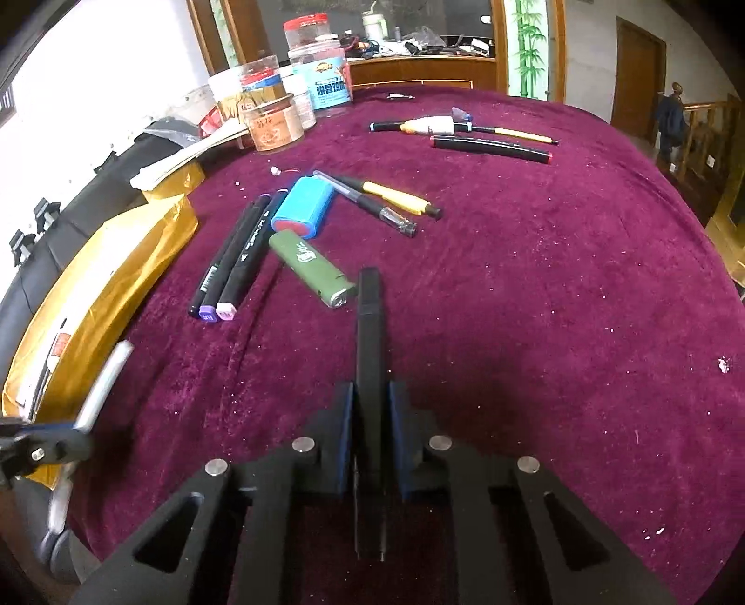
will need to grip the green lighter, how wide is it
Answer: ~21 mm
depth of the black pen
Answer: ~134 mm
